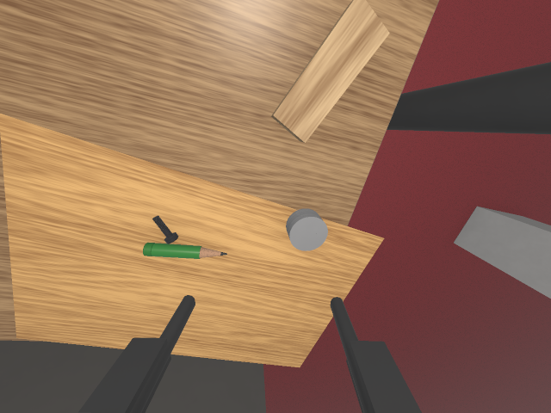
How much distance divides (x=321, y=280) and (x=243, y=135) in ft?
0.783

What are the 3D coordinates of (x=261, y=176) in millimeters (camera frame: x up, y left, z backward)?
(35, 17, -231)

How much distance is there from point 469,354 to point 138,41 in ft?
9.063

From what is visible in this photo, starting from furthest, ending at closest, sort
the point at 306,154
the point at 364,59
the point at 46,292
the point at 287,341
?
the point at 287,341 > the point at 46,292 > the point at 306,154 > the point at 364,59

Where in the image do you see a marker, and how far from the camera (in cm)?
(178,251), 23.8 cm

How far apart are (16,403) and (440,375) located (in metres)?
2.710

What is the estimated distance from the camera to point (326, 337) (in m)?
1.368

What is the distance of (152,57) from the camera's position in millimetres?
177

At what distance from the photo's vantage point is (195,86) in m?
0.189

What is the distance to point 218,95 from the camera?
0.194 meters

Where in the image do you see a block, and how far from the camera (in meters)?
(331, 70), 0.179 meters

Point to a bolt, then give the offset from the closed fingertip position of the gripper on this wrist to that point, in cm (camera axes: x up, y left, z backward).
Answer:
(165, 230), offset (3.9, 12.0, -9.2)

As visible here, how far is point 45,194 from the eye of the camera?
20.9 centimetres

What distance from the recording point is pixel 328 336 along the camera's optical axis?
136.6cm

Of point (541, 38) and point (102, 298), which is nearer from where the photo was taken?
point (102, 298)

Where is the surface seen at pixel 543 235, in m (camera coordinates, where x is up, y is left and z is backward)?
(-0.124, -1.149, -0.835)

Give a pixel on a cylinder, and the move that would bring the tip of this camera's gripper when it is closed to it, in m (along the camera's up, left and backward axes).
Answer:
[306, 230], offset (0.038, -0.047, -0.099)

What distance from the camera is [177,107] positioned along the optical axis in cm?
19.4

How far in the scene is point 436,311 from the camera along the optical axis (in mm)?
1404

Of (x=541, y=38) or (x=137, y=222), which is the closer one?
(x=137, y=222)

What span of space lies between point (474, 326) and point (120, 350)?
7.576ft
